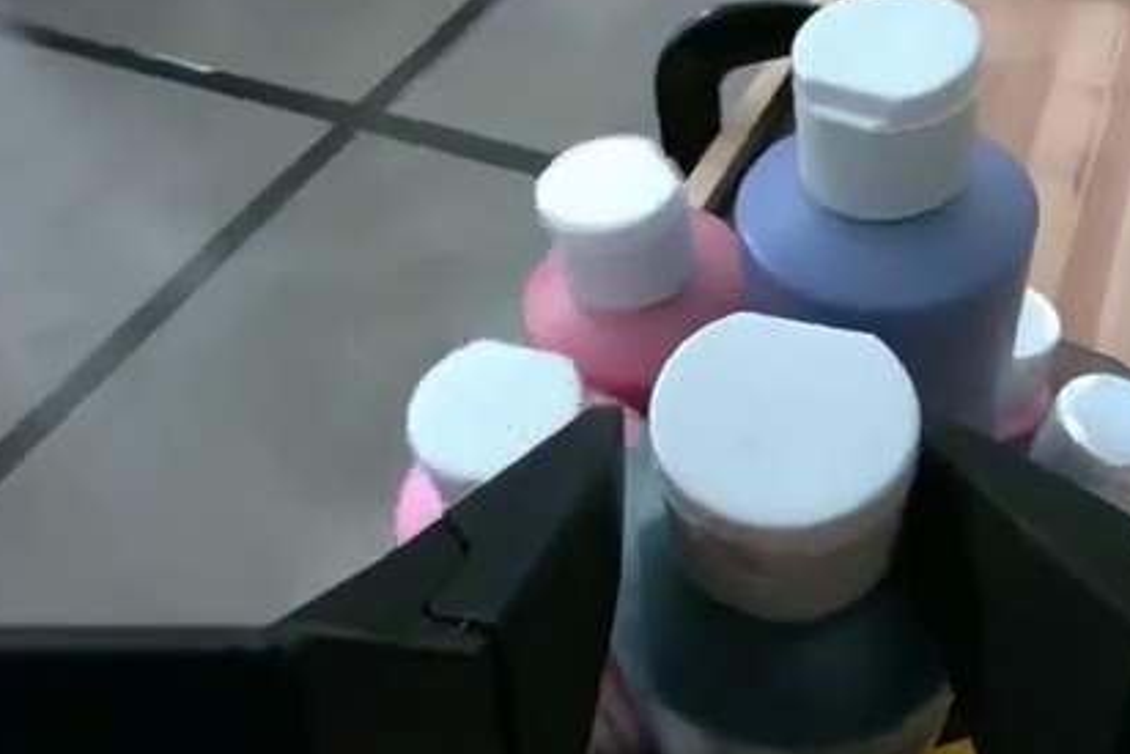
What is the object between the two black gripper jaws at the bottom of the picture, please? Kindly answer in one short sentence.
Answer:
It is a dark green or teal bottle with a white cap.
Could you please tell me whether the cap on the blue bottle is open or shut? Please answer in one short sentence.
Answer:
The cap on the blue bottle is shut.
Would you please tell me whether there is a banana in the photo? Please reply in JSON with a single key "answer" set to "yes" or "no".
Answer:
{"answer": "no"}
What is the distance between the pink bottle at (615, 261) and the tall blue bottle at (884, 223), measured point to point? Reply in plain English.
Answer:
It comes to 48 millimeters.
